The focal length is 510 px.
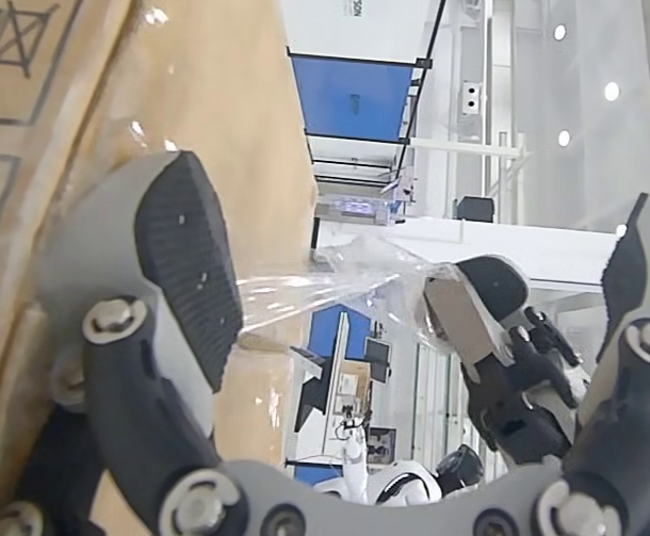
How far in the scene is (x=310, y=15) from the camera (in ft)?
9.930

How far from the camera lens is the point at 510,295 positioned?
0.276 meters

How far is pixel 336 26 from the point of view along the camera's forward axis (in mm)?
3090

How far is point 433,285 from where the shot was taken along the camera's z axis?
265 mm
